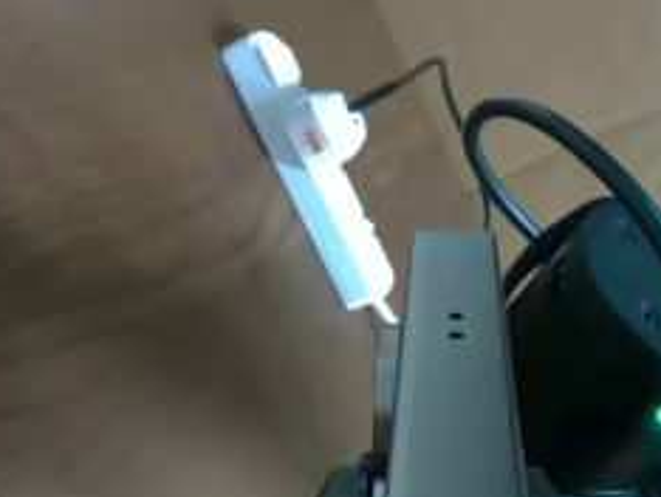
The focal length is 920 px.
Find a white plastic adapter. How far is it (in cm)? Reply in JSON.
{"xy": [312, 134], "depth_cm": 62.1}
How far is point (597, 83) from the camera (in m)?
1.005
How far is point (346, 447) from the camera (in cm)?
57.4
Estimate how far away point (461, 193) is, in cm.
107.3
